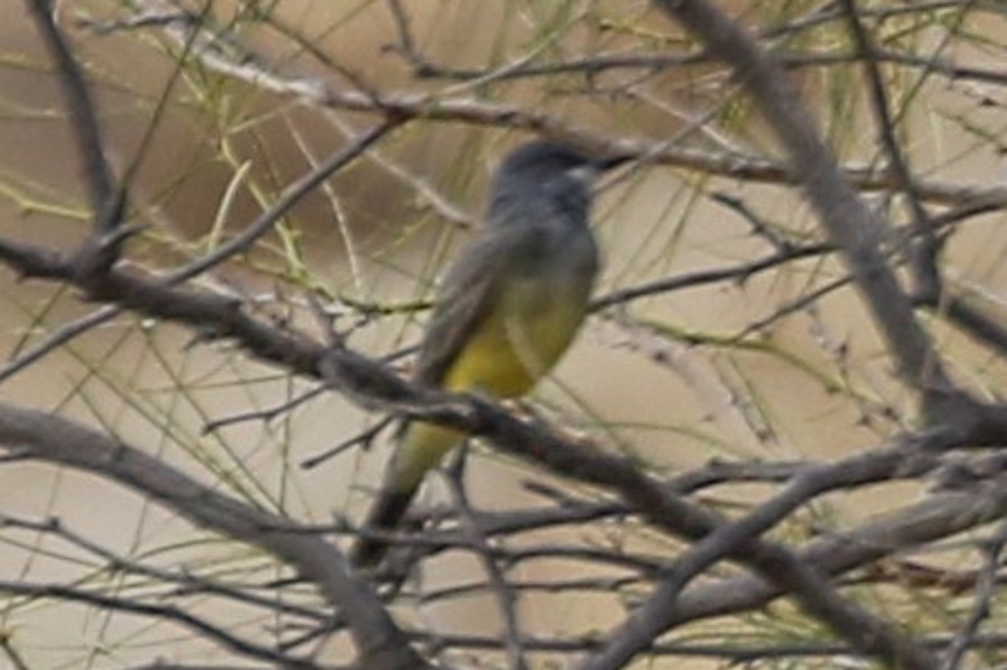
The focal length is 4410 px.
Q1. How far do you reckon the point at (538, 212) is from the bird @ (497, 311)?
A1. approx. 6 centimetres

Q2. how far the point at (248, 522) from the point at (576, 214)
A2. approx. 58 centimetres

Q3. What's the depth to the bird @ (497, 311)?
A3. approx. 195 centimetres

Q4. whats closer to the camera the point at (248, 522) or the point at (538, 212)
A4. the point at (248, 522)

